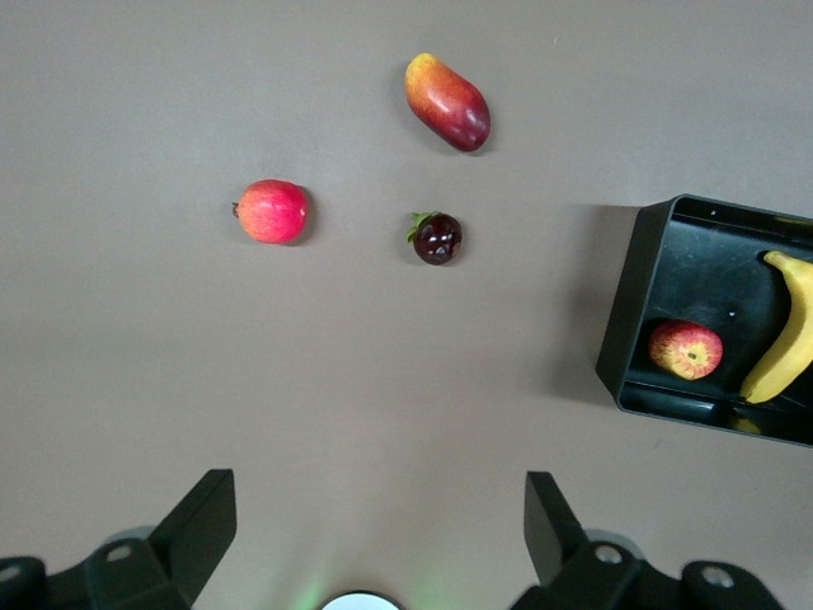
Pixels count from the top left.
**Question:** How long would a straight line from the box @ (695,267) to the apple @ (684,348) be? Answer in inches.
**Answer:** 4.6 inches.

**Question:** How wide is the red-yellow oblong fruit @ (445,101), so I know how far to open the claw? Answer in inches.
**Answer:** 2.4 inches.

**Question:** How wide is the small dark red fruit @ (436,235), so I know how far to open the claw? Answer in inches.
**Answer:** 2.5 inches.

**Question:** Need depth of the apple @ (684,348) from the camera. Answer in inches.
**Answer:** 22.3 inches.

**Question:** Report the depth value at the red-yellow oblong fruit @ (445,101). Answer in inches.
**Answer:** 21.1 inches.

